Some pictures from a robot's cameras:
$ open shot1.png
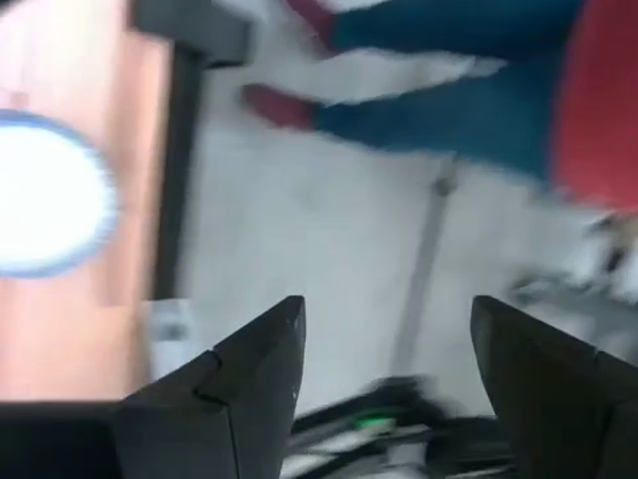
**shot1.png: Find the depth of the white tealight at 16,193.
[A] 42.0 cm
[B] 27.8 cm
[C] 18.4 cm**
[C]

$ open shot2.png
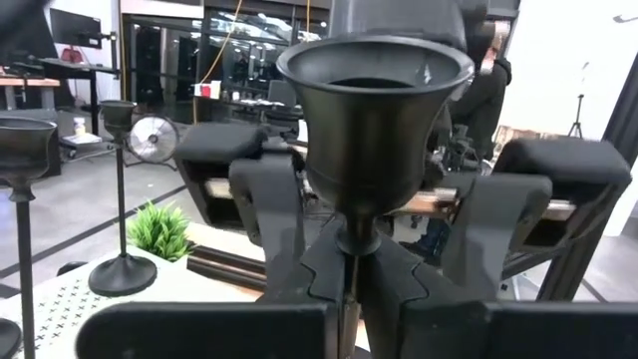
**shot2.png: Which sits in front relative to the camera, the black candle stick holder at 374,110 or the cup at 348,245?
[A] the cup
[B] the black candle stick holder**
[B]

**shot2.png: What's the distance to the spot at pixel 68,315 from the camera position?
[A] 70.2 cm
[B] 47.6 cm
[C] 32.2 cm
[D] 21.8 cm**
[C]

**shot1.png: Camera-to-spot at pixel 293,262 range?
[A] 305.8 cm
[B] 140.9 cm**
[B]

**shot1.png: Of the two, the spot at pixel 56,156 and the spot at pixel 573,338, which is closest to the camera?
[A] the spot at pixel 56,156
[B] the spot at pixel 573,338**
[B]

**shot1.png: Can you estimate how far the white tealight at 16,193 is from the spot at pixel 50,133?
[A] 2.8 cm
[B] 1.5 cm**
[A]

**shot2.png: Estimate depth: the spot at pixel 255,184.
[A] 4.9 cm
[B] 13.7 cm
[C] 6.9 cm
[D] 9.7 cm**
[B]

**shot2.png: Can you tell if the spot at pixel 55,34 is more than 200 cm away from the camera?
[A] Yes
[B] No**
[A]

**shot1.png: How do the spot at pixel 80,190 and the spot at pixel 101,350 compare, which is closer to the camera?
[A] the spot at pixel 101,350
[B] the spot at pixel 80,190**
[B]

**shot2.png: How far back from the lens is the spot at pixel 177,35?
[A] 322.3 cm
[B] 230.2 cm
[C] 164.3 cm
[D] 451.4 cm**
[D]

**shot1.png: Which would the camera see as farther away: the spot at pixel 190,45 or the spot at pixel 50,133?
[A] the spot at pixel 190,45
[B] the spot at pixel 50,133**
[A]

